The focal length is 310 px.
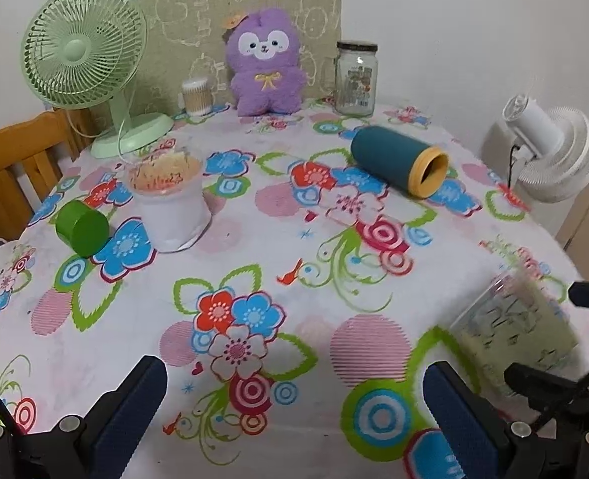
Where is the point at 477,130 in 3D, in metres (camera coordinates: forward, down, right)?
(0.721, -0.321, 0.511)

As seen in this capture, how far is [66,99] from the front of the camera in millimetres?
355

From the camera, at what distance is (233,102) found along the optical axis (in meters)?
0.62

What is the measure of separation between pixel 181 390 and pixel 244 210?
19.3 centimetres

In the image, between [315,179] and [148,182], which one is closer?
[148,182]

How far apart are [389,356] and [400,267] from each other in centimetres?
8.7

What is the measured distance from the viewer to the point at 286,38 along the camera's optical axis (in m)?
0.48

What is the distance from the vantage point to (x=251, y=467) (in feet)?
0.46

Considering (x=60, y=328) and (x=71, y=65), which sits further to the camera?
(x=71, y=65)

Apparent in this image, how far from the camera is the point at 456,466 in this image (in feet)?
0.43

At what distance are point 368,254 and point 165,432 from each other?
215mm

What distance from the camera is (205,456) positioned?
0.474 feet

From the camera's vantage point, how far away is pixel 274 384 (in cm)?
18.2

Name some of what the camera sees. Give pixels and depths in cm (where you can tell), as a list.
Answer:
- glass jar [356,77]
- green cylinder [82,228]: 25.7 cm
- white tub [170,207]: 24.2 cm
- green desk fan [89,56]: 31.8 cm
- cup [516,327]: 14.0 cm
- white fan [551,147]

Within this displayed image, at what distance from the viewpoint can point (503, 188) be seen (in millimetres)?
358

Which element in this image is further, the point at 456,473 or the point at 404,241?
the point at 404,241

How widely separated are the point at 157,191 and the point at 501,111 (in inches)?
35.36

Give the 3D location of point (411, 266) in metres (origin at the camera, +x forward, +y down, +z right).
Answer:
(0.255, 0.022, 0.102)
